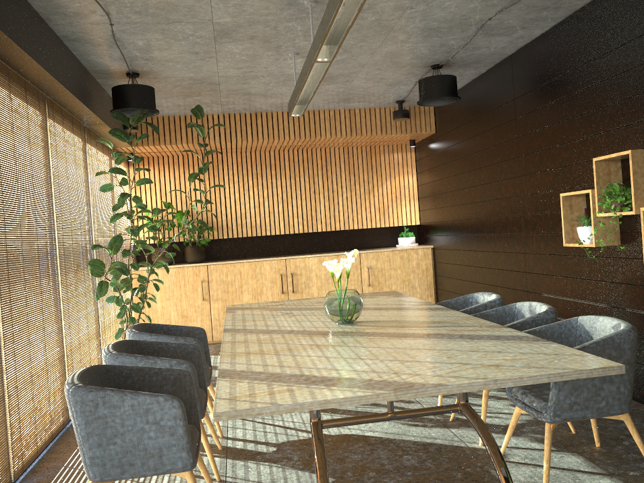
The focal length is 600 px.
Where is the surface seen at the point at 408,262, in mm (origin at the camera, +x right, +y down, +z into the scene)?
(1433, 352, 9907)

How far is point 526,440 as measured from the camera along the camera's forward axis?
14.3 ft

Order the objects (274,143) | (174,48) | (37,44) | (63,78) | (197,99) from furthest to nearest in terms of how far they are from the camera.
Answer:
(274,143) → (197,99) → (174,48) → (63,78) → (37,44)

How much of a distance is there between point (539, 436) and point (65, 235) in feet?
15.2

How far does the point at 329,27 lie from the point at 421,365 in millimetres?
2136

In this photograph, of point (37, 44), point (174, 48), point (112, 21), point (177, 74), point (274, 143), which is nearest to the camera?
point (37, 44)

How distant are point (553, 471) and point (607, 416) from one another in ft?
1.81

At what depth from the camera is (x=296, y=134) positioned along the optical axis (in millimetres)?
9097

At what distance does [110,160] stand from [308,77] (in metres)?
4.55

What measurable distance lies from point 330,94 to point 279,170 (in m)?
2.33

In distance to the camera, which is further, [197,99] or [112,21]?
[197,99]

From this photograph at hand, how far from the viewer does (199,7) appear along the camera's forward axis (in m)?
4.82

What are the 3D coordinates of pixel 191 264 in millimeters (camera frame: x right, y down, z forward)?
(-2050, 355, 9454)

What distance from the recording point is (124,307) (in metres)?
7.22

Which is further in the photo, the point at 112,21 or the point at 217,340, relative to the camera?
the point at 217,340

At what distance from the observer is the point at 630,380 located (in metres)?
3.51

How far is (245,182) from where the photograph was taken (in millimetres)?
10112

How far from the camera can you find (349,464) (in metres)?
4.15

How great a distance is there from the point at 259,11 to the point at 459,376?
360 cm

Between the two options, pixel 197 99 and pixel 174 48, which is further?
pixel 197 99

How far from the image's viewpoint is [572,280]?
586 cm

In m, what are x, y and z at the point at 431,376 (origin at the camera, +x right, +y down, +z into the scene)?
(0.50, 0.61, 2.71)

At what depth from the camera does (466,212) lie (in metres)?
8.40
